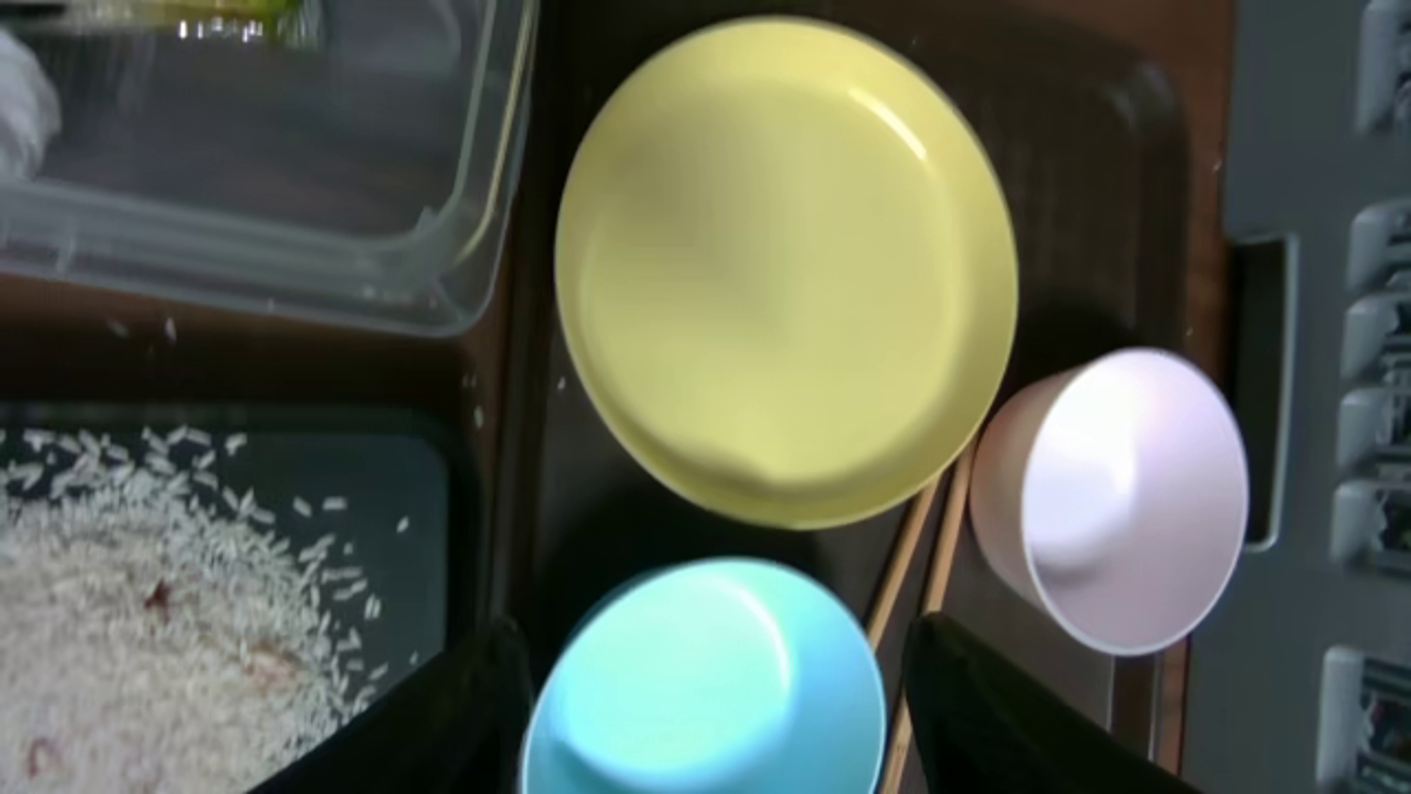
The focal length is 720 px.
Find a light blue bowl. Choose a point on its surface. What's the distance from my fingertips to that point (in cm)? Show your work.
Where the fingertips would meet: at (703, 652), depth ≈ 9.5 cm
Light blue bowl: at (713, 695), depth ≈ 27.0 cm
Ahead = object depth - fingertip depth = 27.0 - 9.5 = 17.5 cm
Right of the fingertips ≈ 0.2 cm
Down from the fingertips ≈ 7.9 cm
Distance = sqrt(ahead^2 + right^2 + down^2) = sqrt(17.5^2 + 0.2^2 + 7.9^2) = 19.2 cm
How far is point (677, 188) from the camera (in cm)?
26.6
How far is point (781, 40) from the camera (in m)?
0.263
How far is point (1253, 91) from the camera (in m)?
0.351
